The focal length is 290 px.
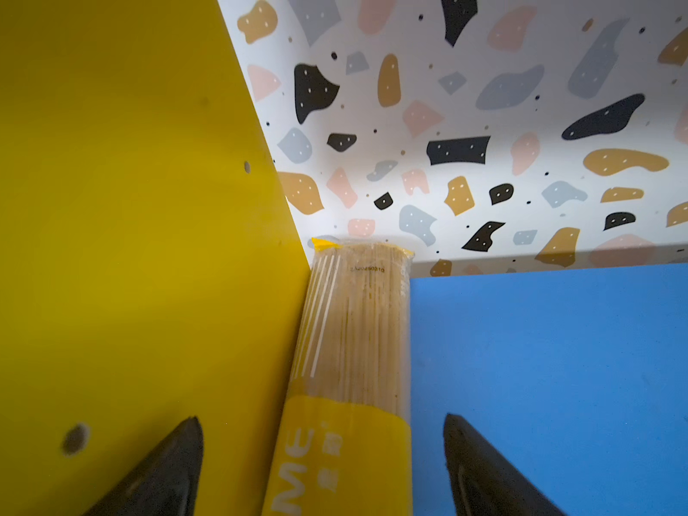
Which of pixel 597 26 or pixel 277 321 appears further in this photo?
pixel 597 26

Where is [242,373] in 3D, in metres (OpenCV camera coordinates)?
(-0.051, 0.055, 0.139)

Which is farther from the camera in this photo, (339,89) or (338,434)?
(339,89)

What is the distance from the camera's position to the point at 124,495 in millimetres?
58

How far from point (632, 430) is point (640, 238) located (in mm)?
251

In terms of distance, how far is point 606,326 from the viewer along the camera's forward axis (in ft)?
0.631

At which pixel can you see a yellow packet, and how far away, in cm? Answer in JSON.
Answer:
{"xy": [356, 334], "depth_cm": 18.6}

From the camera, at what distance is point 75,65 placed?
0.072 meters

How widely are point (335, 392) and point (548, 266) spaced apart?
1.037 feet

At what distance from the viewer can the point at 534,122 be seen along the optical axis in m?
0.259

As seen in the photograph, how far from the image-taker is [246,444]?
0.448ft

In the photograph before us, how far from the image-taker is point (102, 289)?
2.86 inches

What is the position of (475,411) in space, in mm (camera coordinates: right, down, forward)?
(77, 85, 172)

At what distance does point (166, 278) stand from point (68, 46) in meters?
0.062

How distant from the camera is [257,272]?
0.163 m

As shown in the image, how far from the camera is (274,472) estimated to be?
5.42 inches

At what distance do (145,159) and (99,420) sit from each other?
0.072m

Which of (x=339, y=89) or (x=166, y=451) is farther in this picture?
(x=339, y=89)

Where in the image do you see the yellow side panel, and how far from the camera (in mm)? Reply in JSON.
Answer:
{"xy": [97, 222], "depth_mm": 73}
